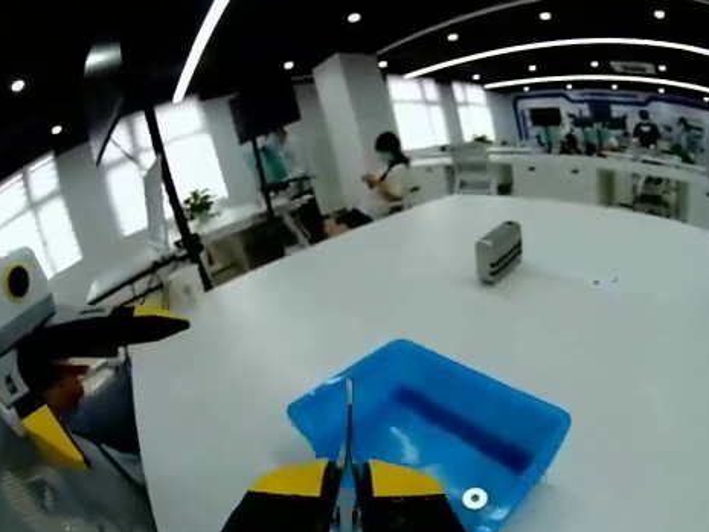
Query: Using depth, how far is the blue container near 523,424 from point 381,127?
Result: 435.3 centimetres
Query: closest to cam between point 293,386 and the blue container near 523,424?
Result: the blue container near 523,424
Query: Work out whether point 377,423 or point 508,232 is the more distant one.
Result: point 508,232
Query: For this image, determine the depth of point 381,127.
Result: 404.6 centimetres
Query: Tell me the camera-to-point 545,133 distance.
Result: 444.4 centimetres
